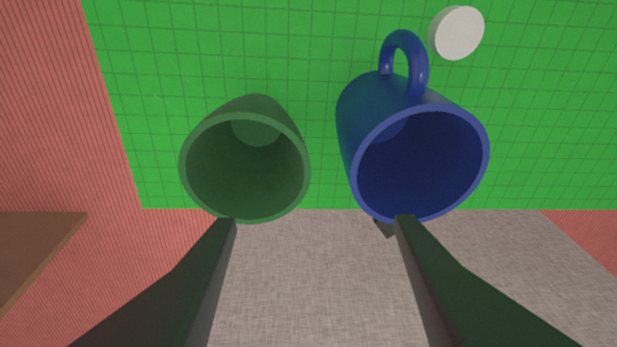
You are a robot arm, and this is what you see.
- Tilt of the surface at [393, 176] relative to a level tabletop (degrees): 87
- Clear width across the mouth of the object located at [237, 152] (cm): 6.6
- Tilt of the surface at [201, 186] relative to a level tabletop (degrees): 85
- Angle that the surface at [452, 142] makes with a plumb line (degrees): 2
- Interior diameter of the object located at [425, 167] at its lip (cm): 6.8
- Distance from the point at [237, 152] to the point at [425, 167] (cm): 13.8
